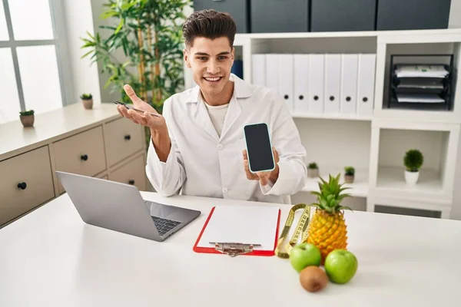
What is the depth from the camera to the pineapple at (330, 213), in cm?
111.2
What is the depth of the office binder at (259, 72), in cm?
263.9
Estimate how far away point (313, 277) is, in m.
1.01
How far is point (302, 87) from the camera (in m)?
2.57
